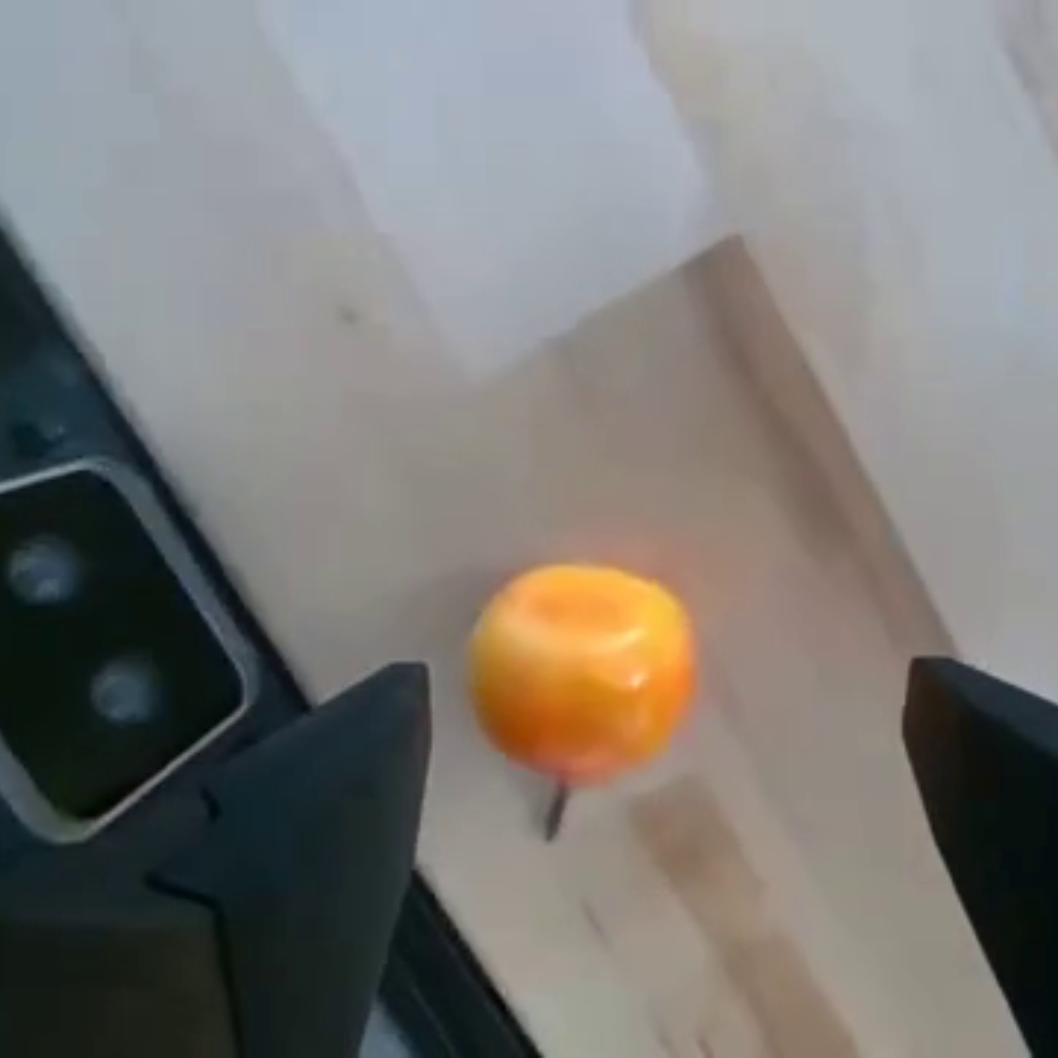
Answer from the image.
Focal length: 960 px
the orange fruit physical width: 3.0 centimetres
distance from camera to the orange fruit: 11.8 centimetres
